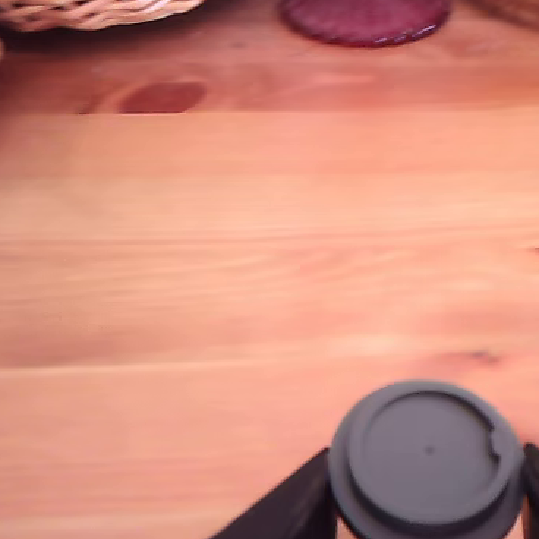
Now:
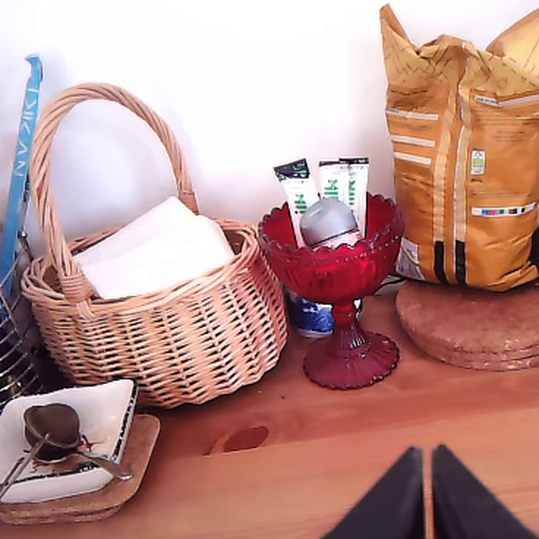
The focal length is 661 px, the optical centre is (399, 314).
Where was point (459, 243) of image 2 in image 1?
out of view
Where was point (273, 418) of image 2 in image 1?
[216, 73]
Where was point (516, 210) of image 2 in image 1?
out of view
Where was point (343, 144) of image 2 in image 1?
out of view
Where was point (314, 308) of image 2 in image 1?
out of view
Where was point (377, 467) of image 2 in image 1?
[407, 167]
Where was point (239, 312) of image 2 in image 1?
out of view
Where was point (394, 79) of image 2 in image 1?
out of view
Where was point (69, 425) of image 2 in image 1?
out of view
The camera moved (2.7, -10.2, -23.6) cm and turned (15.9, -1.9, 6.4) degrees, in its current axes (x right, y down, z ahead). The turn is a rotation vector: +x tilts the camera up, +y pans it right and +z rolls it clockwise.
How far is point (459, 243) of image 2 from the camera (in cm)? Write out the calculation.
Same point in image 1: out of view, so can't triangulate
Depth ≈ 60.8 cm
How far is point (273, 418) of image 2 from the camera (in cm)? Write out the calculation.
Same point in image 1: (216, 73)
Lens distortion: small
With the camera's turn undone = (216, 73) rotated by (-15.9, 1.9, -6.4) degrees = (234, 286)
Shift in y = 286 - 418 = -132 px
Pixels from centre = 286 - 314 = -28 px
Depth = (focal length * move down - pixels from centre * move ahead) / shift = (661 * (-10.2) - (-28) * (-23.6)) / (-132) = (-6742.2 - 660.8) / (-132) = -7403 / (-132) = 56.1 cm
